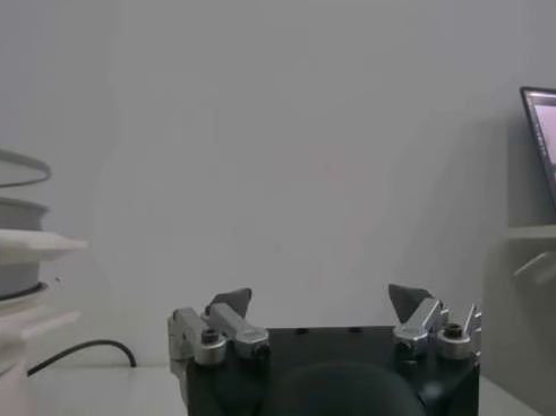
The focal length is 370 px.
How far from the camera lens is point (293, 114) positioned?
62.3 centimetres

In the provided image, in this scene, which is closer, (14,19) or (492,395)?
(492,395)

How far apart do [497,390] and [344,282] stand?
26.2 cm

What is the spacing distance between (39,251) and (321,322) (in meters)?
0.430

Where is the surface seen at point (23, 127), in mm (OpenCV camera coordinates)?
(-388, -124, 606)

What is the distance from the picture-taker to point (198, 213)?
604mm

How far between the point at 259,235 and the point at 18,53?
1.527 ft

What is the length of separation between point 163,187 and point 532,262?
581 mm

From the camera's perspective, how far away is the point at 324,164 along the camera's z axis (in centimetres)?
62.1

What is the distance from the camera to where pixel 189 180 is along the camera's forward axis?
606mm

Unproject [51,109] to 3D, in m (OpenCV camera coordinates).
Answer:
(-0.348, -0.152, 0.607)

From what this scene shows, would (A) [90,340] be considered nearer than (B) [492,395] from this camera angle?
No

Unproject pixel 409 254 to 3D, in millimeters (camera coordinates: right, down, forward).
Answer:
(225, 80, 620)

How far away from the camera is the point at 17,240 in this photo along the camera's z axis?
0.266 metres

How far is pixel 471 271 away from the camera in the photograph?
0.624 m

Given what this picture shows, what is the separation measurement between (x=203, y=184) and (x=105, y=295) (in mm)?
223

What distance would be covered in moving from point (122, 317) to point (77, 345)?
0.074 m

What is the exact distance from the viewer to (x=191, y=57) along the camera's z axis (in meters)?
0.617

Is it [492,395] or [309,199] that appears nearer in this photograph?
[492,395]

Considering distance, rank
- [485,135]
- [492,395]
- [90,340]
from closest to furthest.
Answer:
[492,395]
[90,340]
[485,135]

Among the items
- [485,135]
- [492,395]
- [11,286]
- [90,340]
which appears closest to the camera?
[11,286]

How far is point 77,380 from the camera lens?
0.525m

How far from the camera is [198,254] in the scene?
1.966ft
